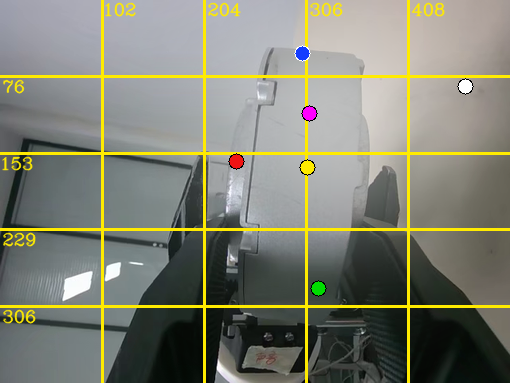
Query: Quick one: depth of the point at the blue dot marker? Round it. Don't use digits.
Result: Ten centimetres
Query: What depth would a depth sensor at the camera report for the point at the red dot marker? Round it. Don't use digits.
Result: Nine centimetres
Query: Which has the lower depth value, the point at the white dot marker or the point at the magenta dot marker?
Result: The point at the magenta dot marker
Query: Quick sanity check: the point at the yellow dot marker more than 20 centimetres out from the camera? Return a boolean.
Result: False
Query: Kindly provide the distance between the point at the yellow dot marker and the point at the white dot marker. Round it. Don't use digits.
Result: Seventeen centimetres
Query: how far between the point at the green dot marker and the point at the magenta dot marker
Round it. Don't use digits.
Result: Five centimetres
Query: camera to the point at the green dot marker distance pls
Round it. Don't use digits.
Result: Eight centimetres
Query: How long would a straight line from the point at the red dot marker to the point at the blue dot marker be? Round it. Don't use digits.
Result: Four centimetres
